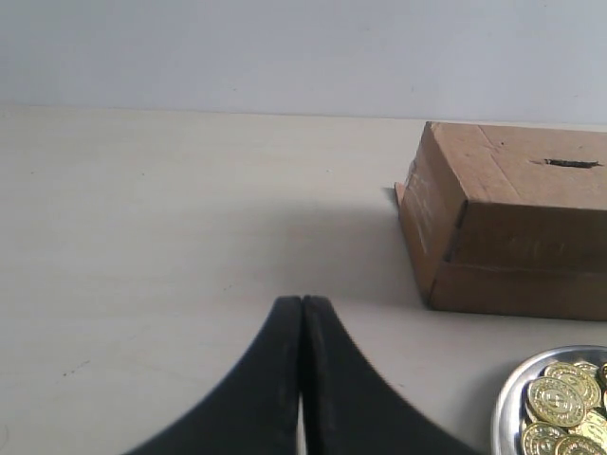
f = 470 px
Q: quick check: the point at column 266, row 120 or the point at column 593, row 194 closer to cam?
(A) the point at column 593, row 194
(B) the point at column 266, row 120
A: A
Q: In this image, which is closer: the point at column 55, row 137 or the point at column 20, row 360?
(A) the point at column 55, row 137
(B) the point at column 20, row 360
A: B
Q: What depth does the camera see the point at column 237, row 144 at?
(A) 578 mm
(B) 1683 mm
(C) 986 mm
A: A
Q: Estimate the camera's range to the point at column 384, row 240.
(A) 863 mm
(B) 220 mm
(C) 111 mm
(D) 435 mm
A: D
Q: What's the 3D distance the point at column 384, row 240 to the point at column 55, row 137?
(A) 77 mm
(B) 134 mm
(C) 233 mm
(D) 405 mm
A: D
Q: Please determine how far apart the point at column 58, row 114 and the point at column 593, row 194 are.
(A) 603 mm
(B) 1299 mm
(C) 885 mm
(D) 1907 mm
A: A
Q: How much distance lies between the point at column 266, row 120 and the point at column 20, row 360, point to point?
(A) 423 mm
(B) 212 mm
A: A
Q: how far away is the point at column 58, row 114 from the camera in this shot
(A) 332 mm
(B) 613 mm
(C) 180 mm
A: B
